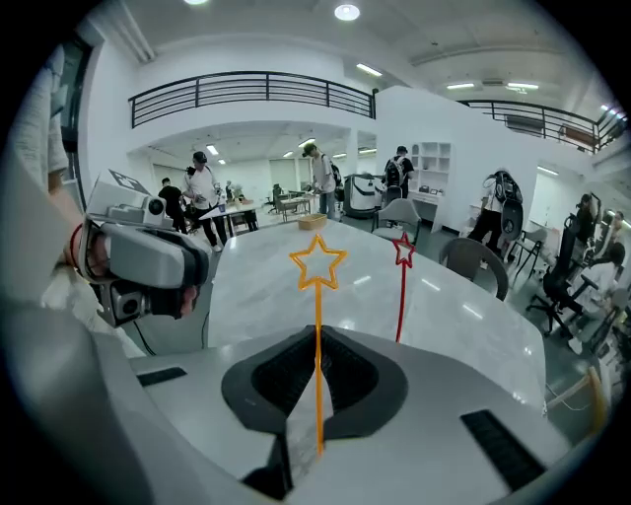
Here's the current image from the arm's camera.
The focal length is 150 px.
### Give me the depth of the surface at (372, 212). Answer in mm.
Approximately 3582 millimeters

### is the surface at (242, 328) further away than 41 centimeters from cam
No

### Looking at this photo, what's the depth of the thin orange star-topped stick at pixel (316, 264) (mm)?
Approximately 485 millimeters

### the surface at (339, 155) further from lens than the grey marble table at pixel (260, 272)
Yes

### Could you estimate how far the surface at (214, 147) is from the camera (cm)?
Approximately 323.6 centimeters

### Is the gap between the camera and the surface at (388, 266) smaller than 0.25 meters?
No

